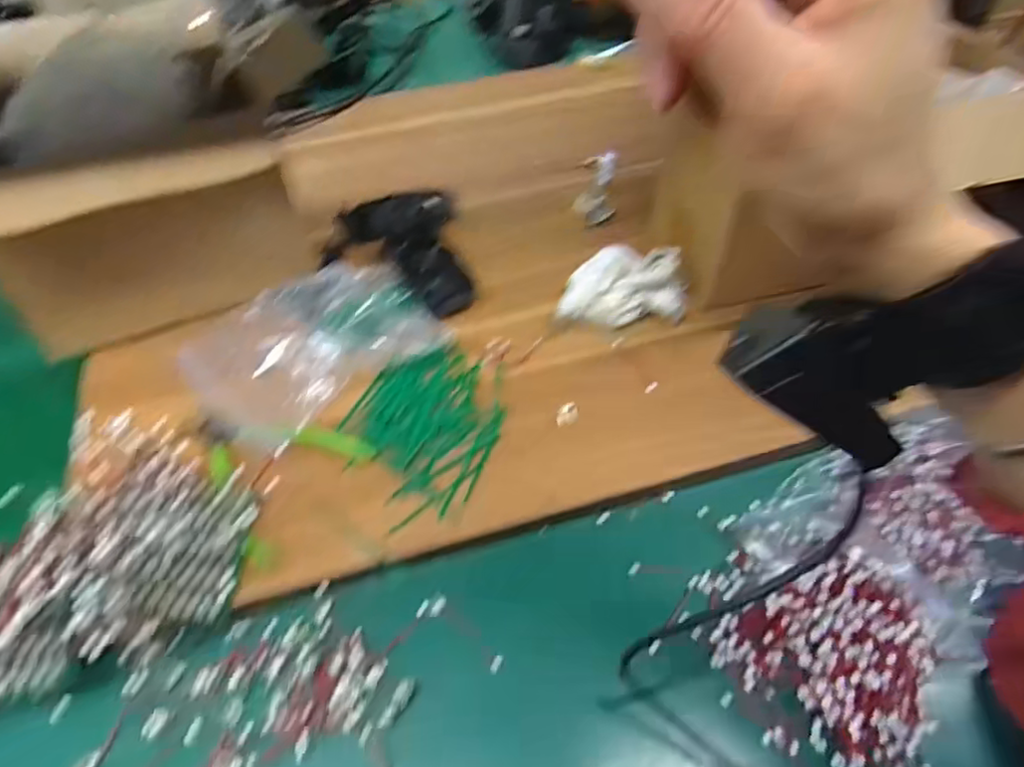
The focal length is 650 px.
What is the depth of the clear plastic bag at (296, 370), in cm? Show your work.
Edges: (202, 411), (401, 280)
Real size ≈ 19.2 cm
Size in the image = √((401 − 202)² + (411 − 280)²) = 238 px
Depth = focal length × real size ÷ size in the image = 650 × 19.2 ÷ 238 = 52.4 cm
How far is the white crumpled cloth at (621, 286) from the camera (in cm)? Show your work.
Edges: (562, 292), (686, 299)
Real size ≈ 10.5 cm
Size in the image = √((686 − 562)² + (299 − 292)²) = 124 px
Depth = focal length × real size ÷ size in the image = 650 × 10.5 ÷ 124 = 55.0 cm
